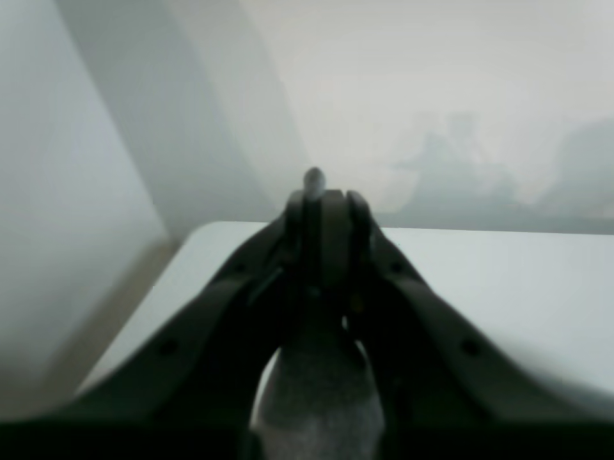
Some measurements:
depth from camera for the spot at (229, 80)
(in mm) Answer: About 577 mm.
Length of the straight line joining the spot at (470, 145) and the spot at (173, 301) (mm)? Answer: Close to 518 mm.
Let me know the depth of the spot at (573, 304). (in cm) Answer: Roughly 41.4 cm.
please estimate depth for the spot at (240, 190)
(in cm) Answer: 70.1 cm, roughly.
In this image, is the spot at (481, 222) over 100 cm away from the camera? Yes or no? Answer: No.
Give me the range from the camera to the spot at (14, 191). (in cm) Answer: 53.9 cm.
